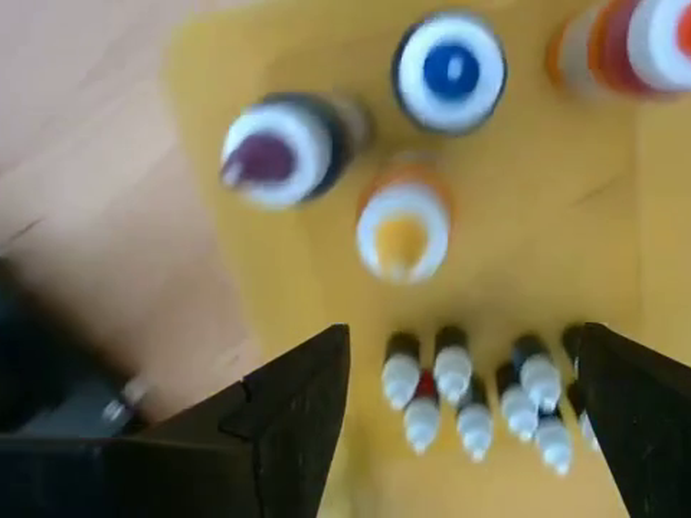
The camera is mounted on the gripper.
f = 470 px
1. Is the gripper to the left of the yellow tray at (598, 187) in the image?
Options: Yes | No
Yes
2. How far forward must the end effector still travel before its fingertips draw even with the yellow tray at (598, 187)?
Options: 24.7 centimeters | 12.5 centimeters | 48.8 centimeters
12.5 centimeters
